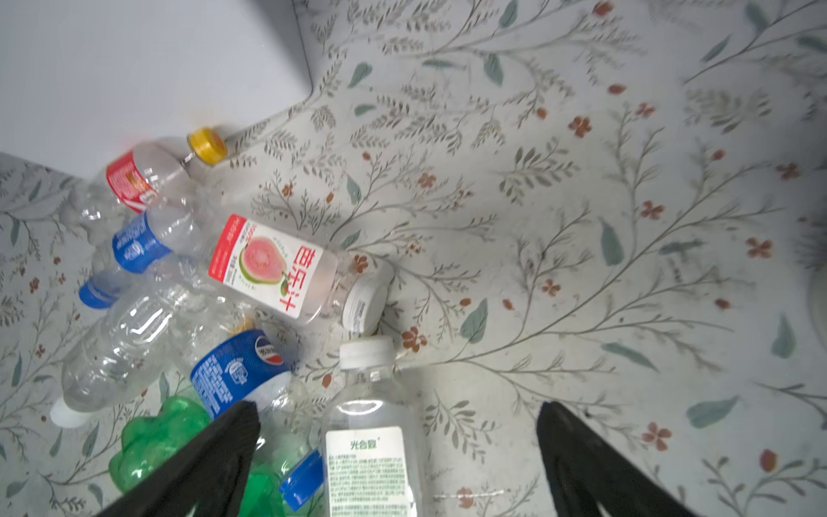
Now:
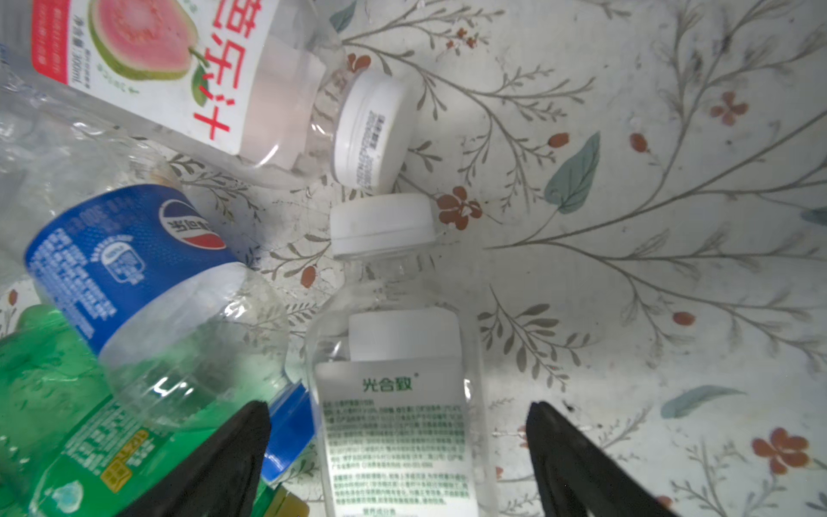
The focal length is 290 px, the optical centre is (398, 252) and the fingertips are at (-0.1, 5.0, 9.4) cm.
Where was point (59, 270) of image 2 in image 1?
[209, 376]
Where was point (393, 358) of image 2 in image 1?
[367, 428]
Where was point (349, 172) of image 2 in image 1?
[349, 325]
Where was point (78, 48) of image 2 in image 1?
[232, 268]
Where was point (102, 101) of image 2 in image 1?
[237, 290]
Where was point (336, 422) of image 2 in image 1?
[335, 469]
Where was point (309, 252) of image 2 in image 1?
[328, 365]
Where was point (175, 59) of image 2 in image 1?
[275, 275]
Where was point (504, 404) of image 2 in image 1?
[446, 472]
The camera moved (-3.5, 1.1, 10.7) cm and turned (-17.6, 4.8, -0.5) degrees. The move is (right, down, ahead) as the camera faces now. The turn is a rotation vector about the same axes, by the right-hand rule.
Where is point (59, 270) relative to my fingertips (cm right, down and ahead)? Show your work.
Match in image 1: (209, 376)
Lens distortion: small
Without the rotation = (209, 376) rotated by (17.6, -4.8, 0.5) degrees = (189, 283)
Parallax in x = 189 - 59 = 130 px
Pixels from centre = 189 - 398 = -209 px
Depth = (focal length × move right - pixels from centre × move ahead) / parallax = (290 × (-3.5) - (-209) × 10.7) / 130 = (-1015 - (-2236.3)) / 130 = 1221.3 / 130 = 9.4 cm
Right of the camera = (x - centre x) × depth / focal length = (59 - 398) × 9.4 / 290 = -11.0 cm
Down from the camera = (y - centre y) × depth / focal length = (270 - 252) × 9.4 / 290 = 0.6 cm
From the fingertips = (right, down, depth) - fingertips = (-11.0, 0.6, 9.4) - (-0.1, 5.0, 9.4) = (-10.9, -4.4, 0.0) cm
If I closed now, would that point be between the fingertips? no
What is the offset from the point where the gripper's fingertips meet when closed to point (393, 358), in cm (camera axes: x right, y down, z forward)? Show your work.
Match in image 1: (367, 428)
Lens distortion: small
Without the rotation = (367, 428) rotated by (17.6, -4.8, 0.5) degrees = (346, 323)
Parallax in x = 346 - 393 = -47 px
Pixels from centre = 346 - 398 = -52 px
Depth = (focal length × move right - pixels from centre × move ahead) / parallax = (290 × (-3.5) - (-52) × 10.7) / (-47) = (-1015 - (-556.4)) / (-47) = -458.6 / (-47) = 9.8 cm
Right of the camera ≈ -0.2 cm
Down from the camera ≈ 3.4 cm
From the fingertips = (right, down, depth) - fingertips = (-0.2, 3.4, 9.8) - (-0.1, 5.0, 9.4) = (-0.1, -1.6, 0.4) cm
If I closed now, would that point be between the fingertips? maybe
